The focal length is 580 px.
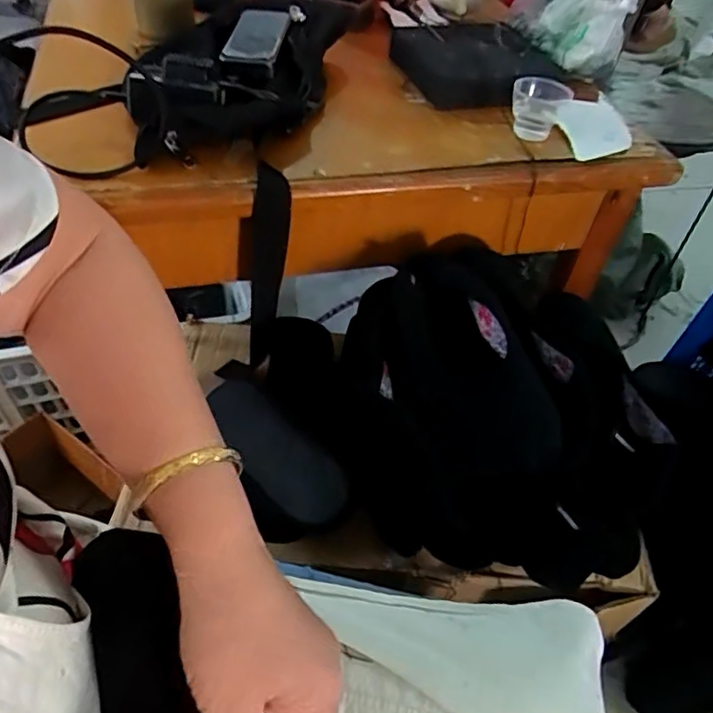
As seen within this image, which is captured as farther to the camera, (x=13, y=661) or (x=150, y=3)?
(x=150, y=3)

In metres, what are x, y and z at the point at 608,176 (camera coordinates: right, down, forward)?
(0.244, -0.174, 0.565)

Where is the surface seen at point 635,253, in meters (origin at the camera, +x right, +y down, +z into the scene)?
(0.607, -0.223, 1.267)

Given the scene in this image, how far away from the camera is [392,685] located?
36.3 centimetres

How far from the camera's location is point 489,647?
14.99 inches

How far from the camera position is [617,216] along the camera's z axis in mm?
644

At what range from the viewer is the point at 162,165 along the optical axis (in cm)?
48.6

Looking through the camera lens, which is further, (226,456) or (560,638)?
(560,638)

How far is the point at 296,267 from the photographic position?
22.64 inches

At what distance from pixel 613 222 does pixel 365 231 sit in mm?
296

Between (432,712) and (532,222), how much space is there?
17.55 inches

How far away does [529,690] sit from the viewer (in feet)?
1.18

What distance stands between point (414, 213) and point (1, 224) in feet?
1.20

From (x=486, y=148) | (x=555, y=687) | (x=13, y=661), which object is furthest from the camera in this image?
(x=486, y=148)

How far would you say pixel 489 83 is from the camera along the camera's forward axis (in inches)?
22.85

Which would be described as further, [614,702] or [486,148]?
[614,702]

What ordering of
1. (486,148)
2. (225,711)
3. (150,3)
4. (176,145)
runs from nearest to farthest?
(225,711), (176,145), (486,148), (150,3)

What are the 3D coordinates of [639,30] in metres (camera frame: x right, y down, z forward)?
(1.046, -1.208, 2.157)

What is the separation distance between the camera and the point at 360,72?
0.65 m

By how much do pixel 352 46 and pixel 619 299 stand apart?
2.673 feet

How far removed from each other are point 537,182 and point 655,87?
2.298 ft

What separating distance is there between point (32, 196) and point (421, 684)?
1.156ft

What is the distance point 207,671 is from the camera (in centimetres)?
25.8
